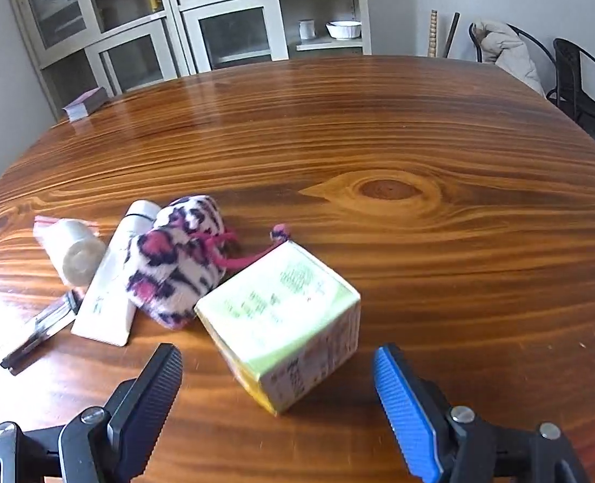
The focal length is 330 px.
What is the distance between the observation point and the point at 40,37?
107.6cm

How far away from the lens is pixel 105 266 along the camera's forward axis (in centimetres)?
18.9

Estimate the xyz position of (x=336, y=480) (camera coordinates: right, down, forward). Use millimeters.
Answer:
(18, 97, 110)

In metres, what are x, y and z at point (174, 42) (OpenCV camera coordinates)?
(-0.539, -0.920, 1.246)

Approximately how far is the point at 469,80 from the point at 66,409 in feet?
2.01

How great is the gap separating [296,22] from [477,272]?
170.1 cm

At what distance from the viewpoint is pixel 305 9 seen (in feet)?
4.61

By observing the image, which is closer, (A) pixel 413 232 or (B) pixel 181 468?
(B) pixel 181 468

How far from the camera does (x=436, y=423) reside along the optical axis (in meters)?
0.07

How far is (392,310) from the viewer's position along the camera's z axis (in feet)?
0.55

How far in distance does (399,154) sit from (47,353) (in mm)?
316

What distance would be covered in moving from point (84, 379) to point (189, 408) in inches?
2.83

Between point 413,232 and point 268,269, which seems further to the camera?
point 413,232

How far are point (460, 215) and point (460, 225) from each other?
11mm

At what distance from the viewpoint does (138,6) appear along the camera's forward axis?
1295 mm

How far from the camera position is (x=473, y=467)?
5.2 cm

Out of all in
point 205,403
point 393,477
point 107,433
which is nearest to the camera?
point 107,433

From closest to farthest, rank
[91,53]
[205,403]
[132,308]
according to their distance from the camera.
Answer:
1. [205,403]
2. [132,308]
3. [91,53]

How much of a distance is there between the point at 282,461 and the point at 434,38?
6.423ft

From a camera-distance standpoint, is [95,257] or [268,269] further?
[95,257]

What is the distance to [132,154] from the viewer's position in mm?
352

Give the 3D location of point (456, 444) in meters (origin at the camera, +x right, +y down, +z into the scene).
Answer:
(0.040, 0.049, 0.064)

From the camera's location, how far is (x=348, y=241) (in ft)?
0.69
